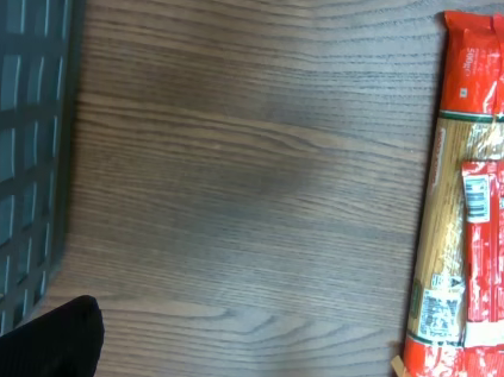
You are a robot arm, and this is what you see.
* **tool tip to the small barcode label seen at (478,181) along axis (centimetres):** 16.0
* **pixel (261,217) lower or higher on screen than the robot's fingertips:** higher
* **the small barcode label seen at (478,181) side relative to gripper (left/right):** right
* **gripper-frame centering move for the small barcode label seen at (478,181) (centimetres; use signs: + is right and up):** [11.8, -4.0]
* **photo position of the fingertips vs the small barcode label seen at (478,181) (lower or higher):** lower
